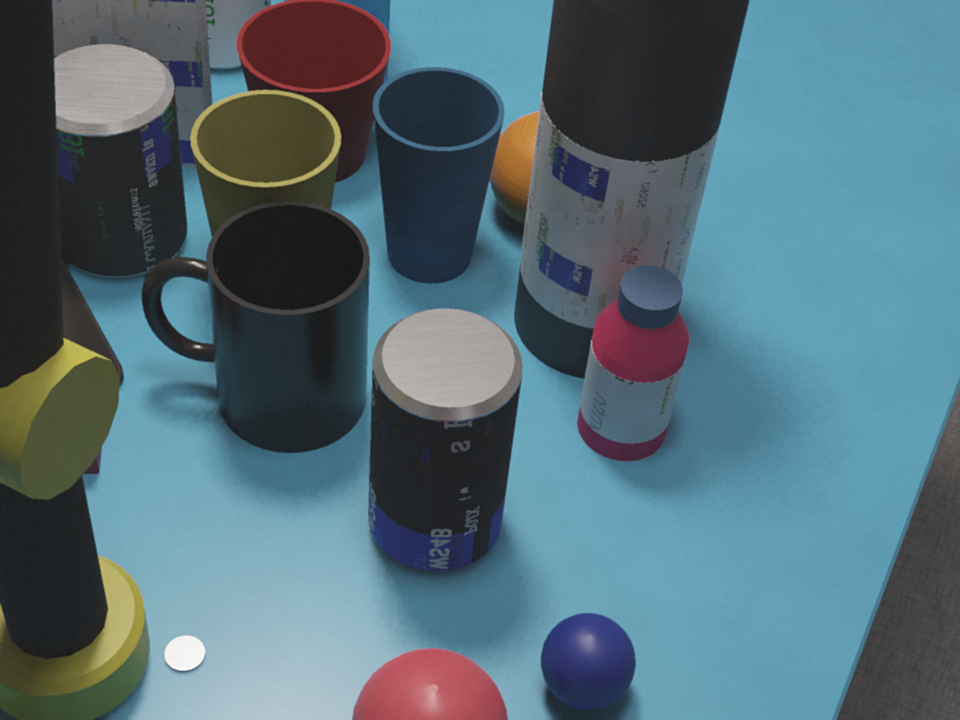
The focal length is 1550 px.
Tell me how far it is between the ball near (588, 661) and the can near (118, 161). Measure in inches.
13.9
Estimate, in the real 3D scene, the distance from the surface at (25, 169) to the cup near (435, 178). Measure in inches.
13.6
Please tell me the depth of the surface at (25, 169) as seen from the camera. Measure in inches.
19.1
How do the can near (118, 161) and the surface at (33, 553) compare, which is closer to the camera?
surface at (33, 553)
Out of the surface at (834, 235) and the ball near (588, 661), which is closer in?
ball near (588, 661)
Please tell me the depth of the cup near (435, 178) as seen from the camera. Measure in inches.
31.8
